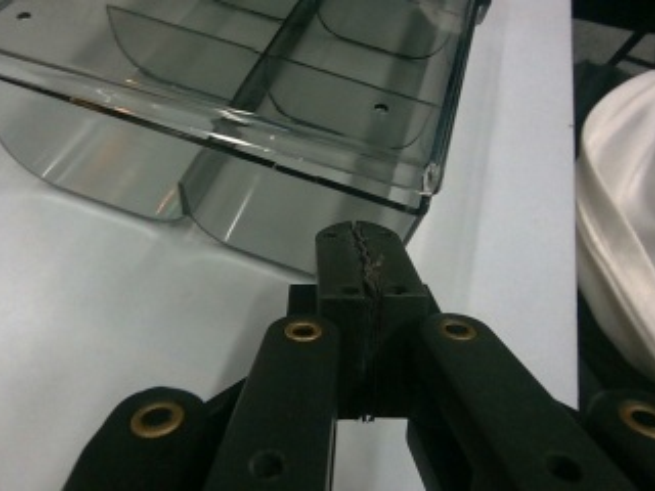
Question: the depth at the box located at [215, 113] (cm)? Digits only.
Answer: 10.1

Question: Check whether the surface at [27, 129] lies at a greater depth than the surface at [461, 328]. Reply YES or NO.
Answer: YES

Question: Roughly how far is the surface at [486, 187] from the box located at [215, 113] in the actual scene (cm)? Digits only.
Answer: 10.9

